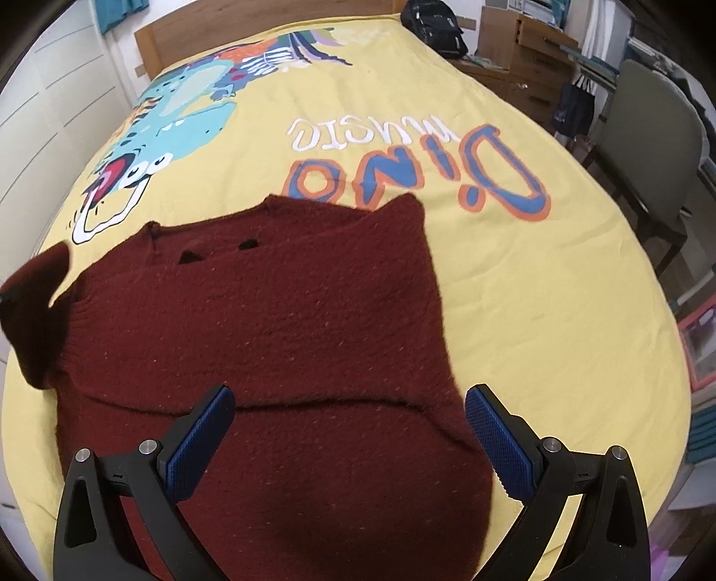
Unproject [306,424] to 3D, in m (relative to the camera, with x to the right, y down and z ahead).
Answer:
(-0.035, 0.090, 0.190)

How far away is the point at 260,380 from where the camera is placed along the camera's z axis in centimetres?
20.0

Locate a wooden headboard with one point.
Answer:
(268, 22)

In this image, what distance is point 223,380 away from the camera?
20.1 cm

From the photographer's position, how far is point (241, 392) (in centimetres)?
19.5

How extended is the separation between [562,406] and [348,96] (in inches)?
24.68

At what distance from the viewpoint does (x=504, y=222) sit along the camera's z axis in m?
0.268

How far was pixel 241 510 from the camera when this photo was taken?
0.156 m

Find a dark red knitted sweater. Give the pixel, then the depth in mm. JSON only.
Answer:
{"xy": [268, 322], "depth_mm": 219}

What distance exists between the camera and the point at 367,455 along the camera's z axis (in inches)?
6.99

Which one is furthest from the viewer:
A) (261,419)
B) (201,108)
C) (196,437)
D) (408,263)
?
(201,108)

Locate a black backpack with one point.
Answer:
(434, 27)

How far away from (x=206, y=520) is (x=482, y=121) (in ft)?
2.286

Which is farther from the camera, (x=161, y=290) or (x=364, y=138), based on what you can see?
(x=364, y=138)

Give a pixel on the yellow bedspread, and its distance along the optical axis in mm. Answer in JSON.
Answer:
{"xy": [537, 291], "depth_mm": 231}

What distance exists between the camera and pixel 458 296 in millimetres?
235

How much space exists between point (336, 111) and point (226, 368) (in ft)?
1.517

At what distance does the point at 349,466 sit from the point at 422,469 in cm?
5.3

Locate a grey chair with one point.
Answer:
(648, 148)

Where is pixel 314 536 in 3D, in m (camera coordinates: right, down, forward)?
(-0.029, 0.171, 0.148)

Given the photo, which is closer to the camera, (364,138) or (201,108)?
(364,138)

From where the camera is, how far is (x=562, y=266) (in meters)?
0.242
